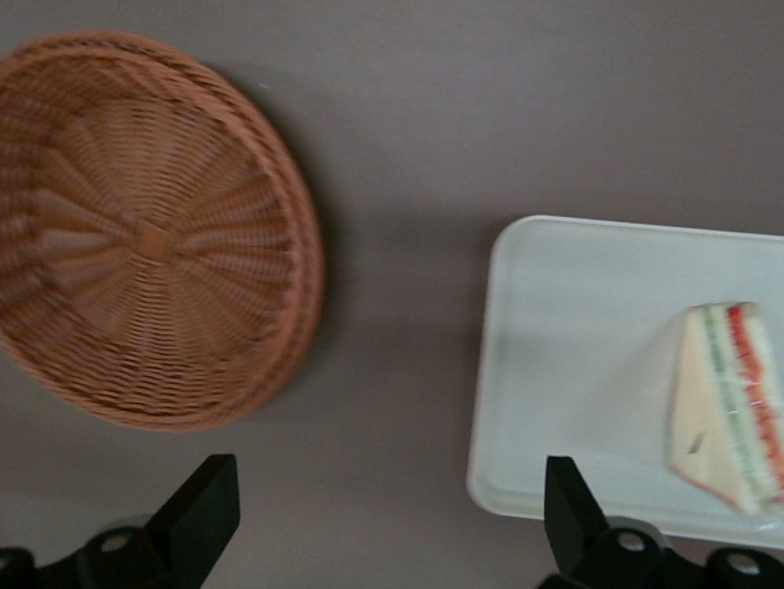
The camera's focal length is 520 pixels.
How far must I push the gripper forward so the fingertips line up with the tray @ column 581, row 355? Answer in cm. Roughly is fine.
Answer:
Around 25 centimeters.
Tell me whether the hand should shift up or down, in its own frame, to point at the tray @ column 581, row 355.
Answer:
Down.
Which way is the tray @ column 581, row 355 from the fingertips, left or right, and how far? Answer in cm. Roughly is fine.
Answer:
Right: 13 centimeters.
